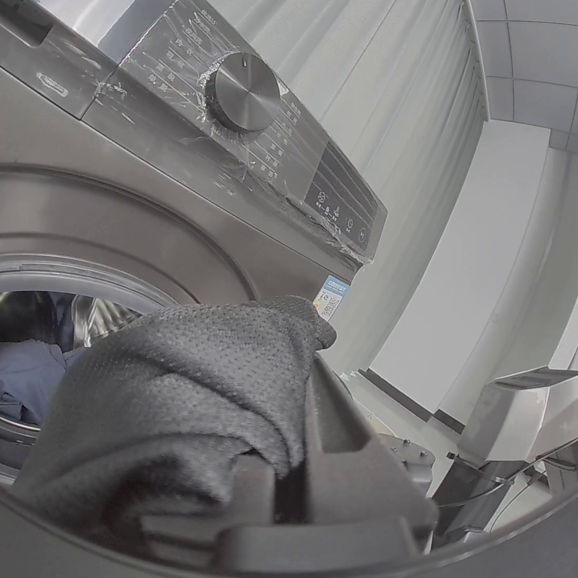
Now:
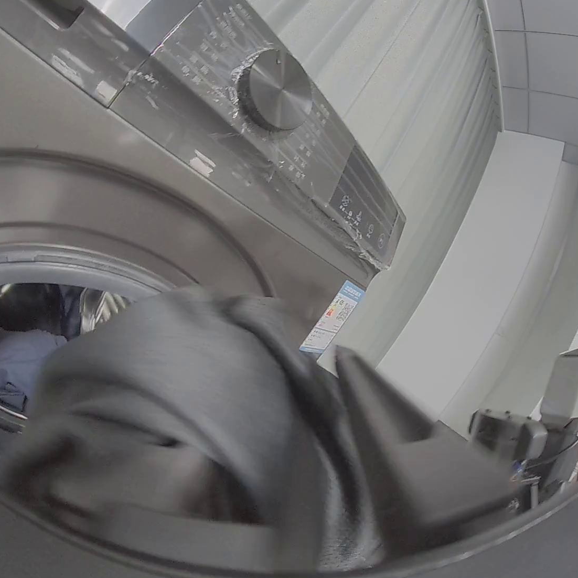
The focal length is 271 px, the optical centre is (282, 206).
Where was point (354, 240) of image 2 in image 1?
[333, 235]
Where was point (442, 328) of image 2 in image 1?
[436, 318]
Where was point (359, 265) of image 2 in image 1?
[340, 260]
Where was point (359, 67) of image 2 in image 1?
[339, 64]
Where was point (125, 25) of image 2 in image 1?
[98, 40]
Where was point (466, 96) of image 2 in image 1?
[448, 88]
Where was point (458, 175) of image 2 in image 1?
[444, 166]
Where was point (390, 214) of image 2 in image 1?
[370, 208]
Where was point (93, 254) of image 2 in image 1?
[77, 261]
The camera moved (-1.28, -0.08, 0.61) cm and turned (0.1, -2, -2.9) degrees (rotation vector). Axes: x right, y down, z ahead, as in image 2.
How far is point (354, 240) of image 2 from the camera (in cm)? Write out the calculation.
In image 1: (333, 235)
Lens distortion: small
Corrected for the turn = (333, 235) rotated by (-0.1, 2, 2.9) degrees = (341, 238)
Shift in x = 341 - 354 = -13 px
Pixels from centre = 341 - 282 = 59 px
Depth = (focal length * move right - pixels from centre * move ahead) / shift = (271 * (-1.28) - 59 * 0.61) / (-13) = (-346.88 - 35.99) / (-13) = -382.87 / (-13) = 29.5 cm
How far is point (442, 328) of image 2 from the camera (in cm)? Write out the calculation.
In image 1: (436, 318)
Lens distortion: too large to triangulate
Estimated depth: about 193.0 cm
